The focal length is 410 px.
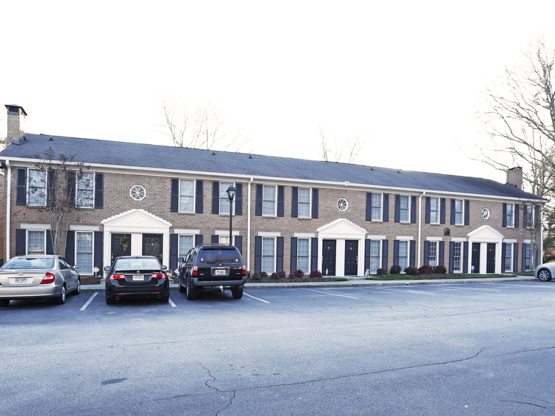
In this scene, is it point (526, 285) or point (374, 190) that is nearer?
point (526, 285)

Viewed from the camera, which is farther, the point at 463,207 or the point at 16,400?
the point at 463,207

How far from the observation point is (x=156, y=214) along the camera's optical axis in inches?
791

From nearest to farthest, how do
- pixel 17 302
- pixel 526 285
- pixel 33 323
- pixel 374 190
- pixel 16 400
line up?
pixel 16 400 < pixel 33 323 < pixel 17 302 < pixel 526 285 < pixel 374 190

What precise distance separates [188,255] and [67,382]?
967cm

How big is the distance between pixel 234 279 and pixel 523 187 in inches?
1617

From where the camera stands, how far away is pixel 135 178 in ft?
65.0

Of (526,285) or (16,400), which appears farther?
(526,285)

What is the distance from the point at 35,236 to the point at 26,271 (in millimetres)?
9032

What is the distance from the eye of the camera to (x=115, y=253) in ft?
63.8

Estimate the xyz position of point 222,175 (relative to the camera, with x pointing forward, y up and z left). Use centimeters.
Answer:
(2078, 166, 281)

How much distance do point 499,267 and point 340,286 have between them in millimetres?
15927

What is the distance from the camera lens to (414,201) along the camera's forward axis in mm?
25395

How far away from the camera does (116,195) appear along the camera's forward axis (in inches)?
767

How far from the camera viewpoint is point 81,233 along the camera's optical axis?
19.1 m

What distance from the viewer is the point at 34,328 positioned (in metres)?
8.25

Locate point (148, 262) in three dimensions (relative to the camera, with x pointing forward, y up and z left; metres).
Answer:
(12.11, -1.61, 3.82)

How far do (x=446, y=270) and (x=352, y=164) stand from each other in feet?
29.6

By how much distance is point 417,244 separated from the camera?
83.2 feet

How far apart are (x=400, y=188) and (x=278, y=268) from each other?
885 cm

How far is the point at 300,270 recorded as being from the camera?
21651 mm

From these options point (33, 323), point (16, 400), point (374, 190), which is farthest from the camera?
point (374, 190)

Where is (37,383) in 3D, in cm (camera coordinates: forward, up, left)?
(494, -214, 292)
